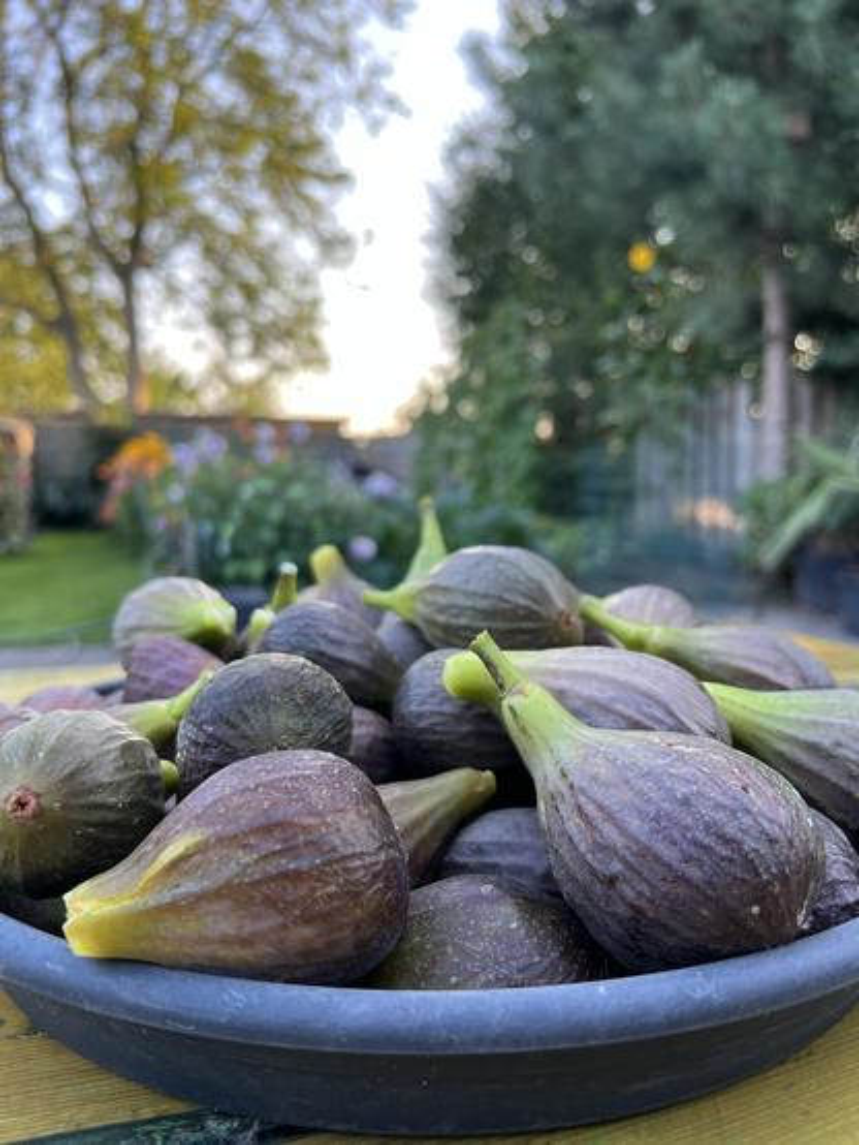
To grasp the ripe fig at column 661, row 831, the gripper must open about 0.047 meters.
Physically, the ripe fig at column 661, row 831 is about 0.090 meters in length.
